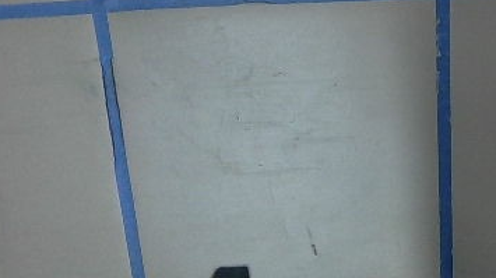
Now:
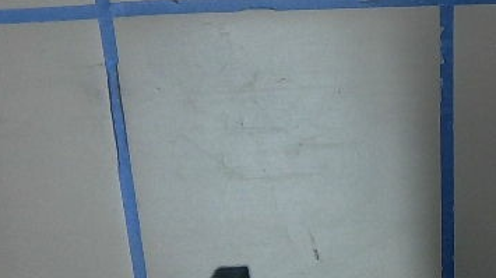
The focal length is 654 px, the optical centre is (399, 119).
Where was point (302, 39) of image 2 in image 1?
[298, 33]
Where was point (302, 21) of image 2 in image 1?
[297, 15]
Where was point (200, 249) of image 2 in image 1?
[197, 245]
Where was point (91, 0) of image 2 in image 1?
out of view
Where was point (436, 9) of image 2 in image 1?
[433, 1]
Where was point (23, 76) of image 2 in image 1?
[17, 72]
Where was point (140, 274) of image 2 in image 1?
[137, 270]
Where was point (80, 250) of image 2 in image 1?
[77, 247]
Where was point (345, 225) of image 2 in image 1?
[343, 220]
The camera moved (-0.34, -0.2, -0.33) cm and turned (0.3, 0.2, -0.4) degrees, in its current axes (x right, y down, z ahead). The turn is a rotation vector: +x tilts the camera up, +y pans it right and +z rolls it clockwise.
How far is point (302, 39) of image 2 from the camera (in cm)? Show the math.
Match in image 1: (298, 33)
Lens distortion: small
Corrected for the turn = (298, 33) rotated by (-0.3, -0.2, 0.4) degrees = (296, 36)
Disparity in x = 296 − 302 = -6 px, too small to triangulate
Depth ≈ 46.4 cm
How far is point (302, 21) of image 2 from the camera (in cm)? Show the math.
Match in image 1: (297, 15)
Lens distortion: small
Corrected for the turn = (297, 15) rotated by (-0.3, -0.2, 0.4) degrees = (295, 18)
Disparity in x = 295 − 302 = -7 px, too small to triangulate
Depth ≈ 46.0 cm
